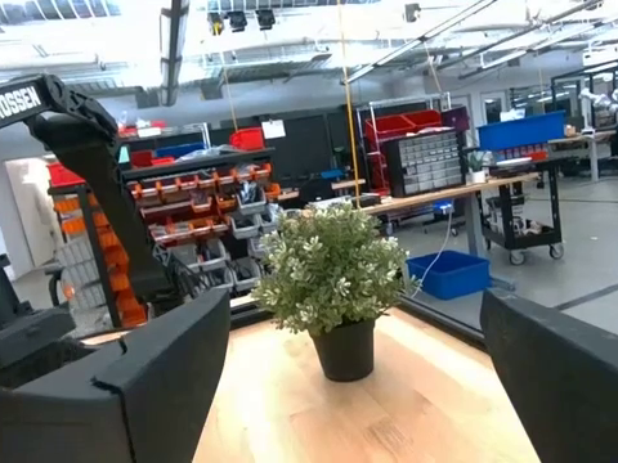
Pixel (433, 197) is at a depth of 265.7 centimeters.
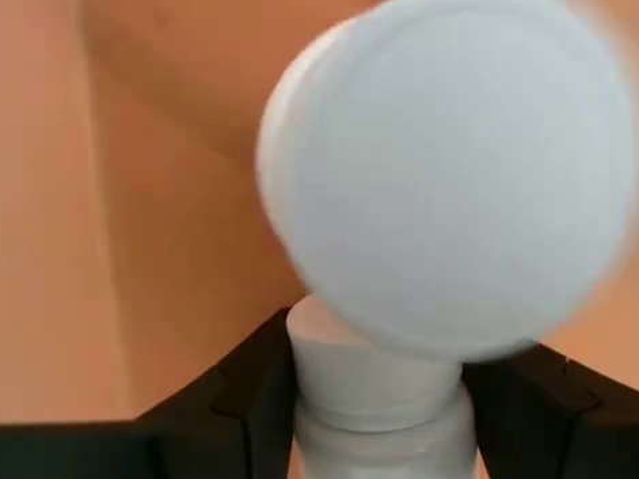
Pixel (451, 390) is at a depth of 8.3 centimeters.
